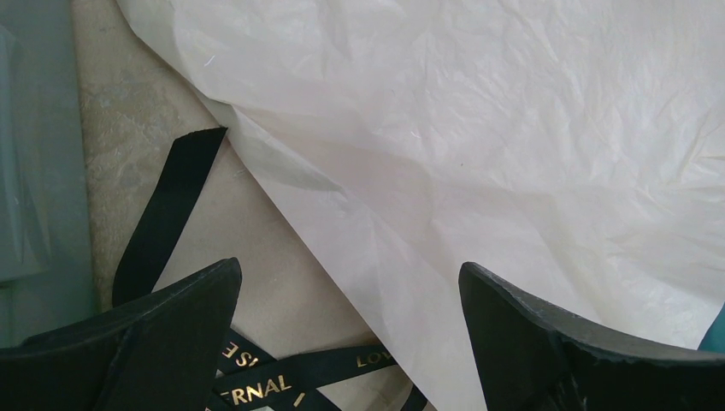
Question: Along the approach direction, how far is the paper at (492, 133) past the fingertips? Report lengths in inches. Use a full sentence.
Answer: The forward offset of the paper at (492, 133) from the gripper's fingertips along the gripper's axis is 6 inches.

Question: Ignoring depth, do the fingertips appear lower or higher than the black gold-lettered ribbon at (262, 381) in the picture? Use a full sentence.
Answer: In the picture, the fingertips appear higher than the black gold-lettered ribbon at (262, 381).

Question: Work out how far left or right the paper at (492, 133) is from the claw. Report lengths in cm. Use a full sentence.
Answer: Measured left/right from the fingertips, the paper at (492, 133) sits 11 centimetres to the right.

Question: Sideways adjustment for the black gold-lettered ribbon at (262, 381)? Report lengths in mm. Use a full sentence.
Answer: The off-center distance of the black gold-lettered ribbon at (262, 381) from the gripper centerline is 60 millimetres to the left.

